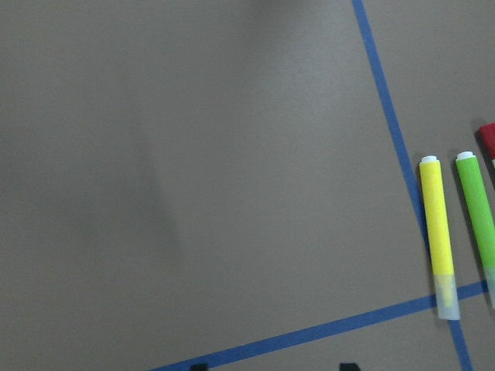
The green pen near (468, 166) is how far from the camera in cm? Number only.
31.1

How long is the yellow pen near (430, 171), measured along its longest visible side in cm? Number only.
13.6

